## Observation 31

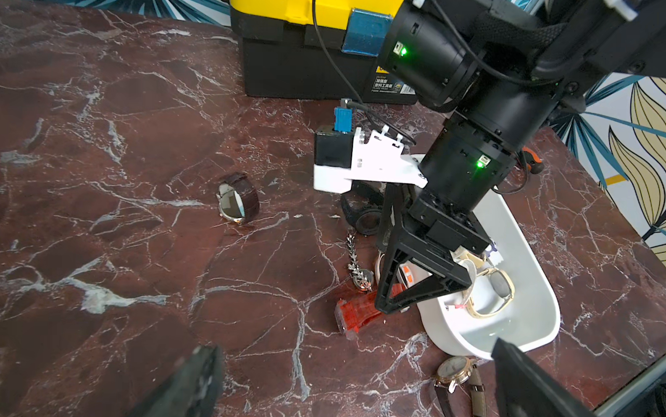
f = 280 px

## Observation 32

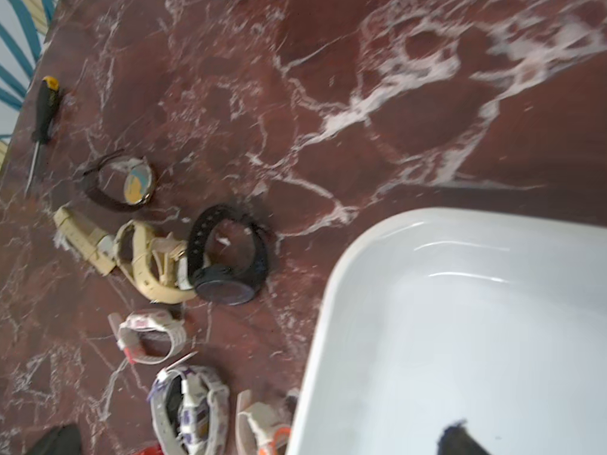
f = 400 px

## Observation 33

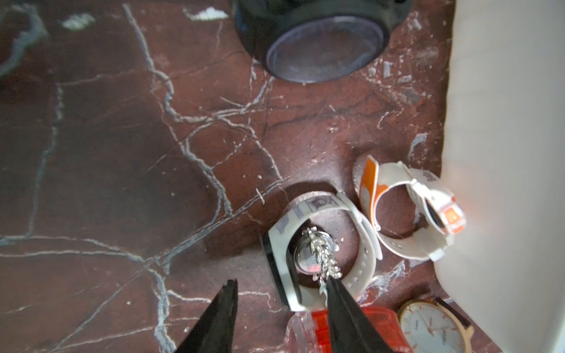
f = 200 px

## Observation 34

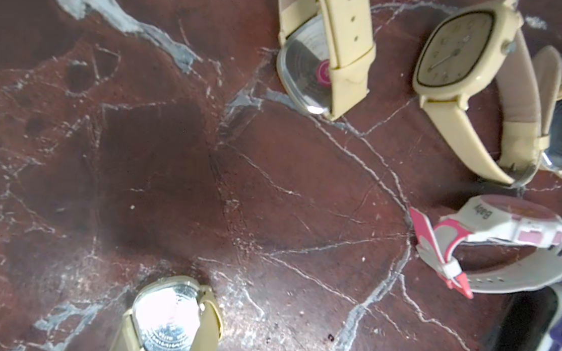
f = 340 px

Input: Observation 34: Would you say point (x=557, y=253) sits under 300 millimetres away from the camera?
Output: Yes.
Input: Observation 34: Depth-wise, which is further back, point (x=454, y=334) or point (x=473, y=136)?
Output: Point (x=454, y=334).
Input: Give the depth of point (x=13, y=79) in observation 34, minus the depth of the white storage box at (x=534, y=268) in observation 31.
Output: -223 millimetres.
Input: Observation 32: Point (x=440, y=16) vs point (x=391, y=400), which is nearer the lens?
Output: Point (x=391, y=400).
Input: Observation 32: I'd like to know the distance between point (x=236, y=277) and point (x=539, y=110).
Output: 200 millimetres.
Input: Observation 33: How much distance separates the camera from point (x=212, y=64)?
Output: 87 millimetres.
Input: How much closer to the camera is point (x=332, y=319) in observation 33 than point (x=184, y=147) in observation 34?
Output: 58 millimetres.
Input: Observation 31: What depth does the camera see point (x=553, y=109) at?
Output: 177 millimetres.
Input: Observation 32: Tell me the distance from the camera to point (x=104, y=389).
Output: 353 millimetres.
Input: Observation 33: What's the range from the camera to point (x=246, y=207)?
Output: 107 millimetres.
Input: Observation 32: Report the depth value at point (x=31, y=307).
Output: 437 millimetres.
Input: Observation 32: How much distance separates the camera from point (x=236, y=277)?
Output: 268 millimetres.
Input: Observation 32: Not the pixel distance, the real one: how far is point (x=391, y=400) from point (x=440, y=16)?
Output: 231 millimetres.
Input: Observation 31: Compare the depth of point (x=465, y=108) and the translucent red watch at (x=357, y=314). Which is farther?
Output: The translucent red watch at (x=357, y=314).
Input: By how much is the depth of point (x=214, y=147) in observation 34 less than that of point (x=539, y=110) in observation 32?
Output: 96 millimetres.
